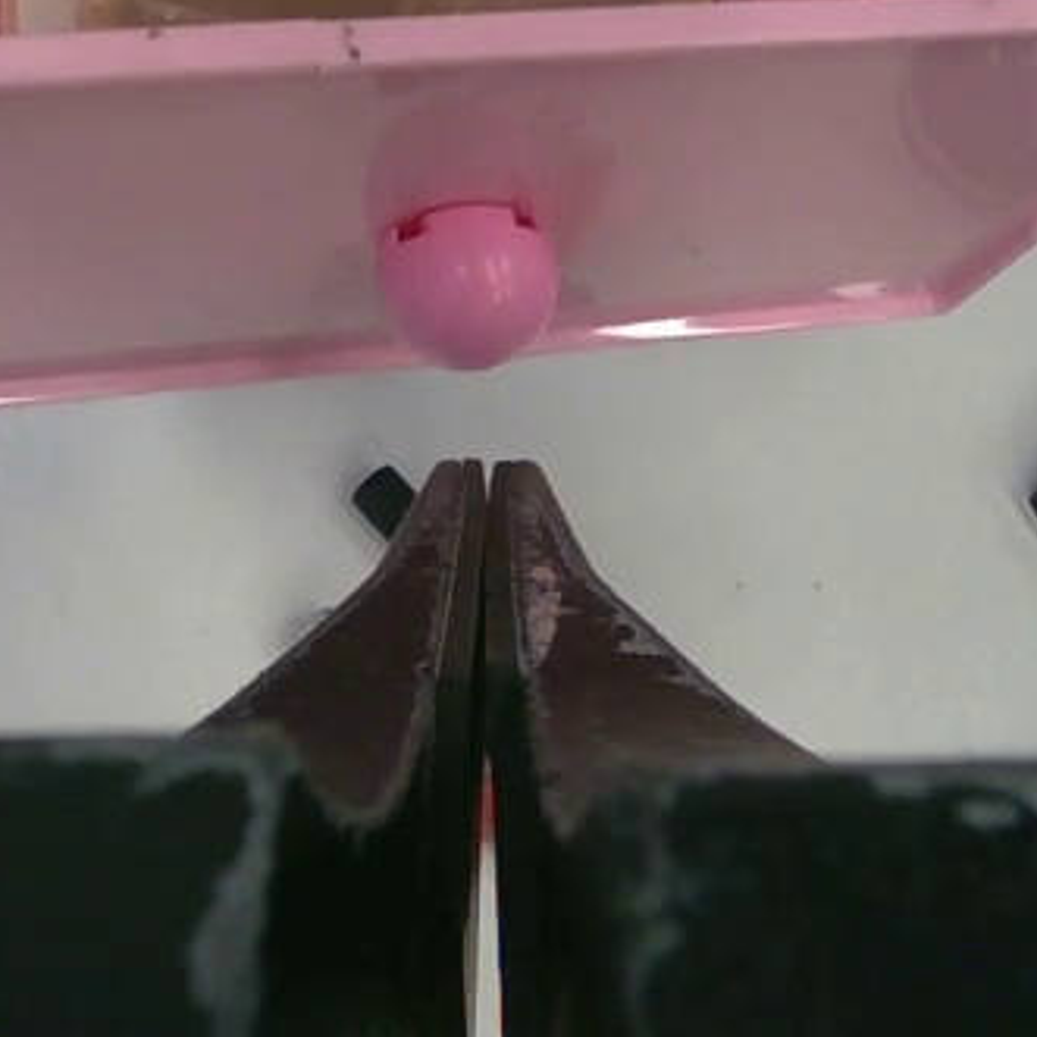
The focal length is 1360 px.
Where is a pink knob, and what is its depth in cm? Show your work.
Pixel: (462, 261)
Edges: (393, 322), (550, 243)
Size in the image = sqrt((550 - 393)^2 + (322 - 243)^2) = 176 px
Real size ≈ 1.8 cm
Distance = focal length * real size / size in the image = 1360 * 1.8 / 176 = 13.9 cm
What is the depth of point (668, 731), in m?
0.077
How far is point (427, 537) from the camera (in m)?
0.116
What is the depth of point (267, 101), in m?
0.113
